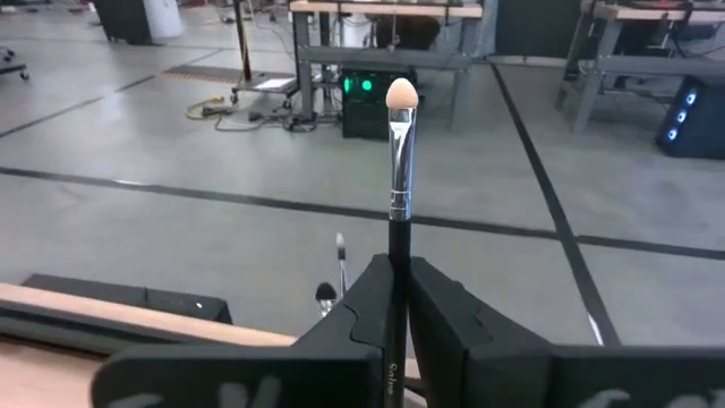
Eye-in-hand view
The camera is separated from the slim brush @ (399, 170) by 10 cm.
The additional distance from the camera to point (616, 71), beyond point (90, 217), is 63 cm.
The straight-line distance between the slim brush @ (399, 170) and point (90, 217) is 218 cm.
Point (554, 338) and point (350, 82) are 190 cm apart.
Depth comparison of point (350, 82) and point (577, 74): the farther is point (577, 74).
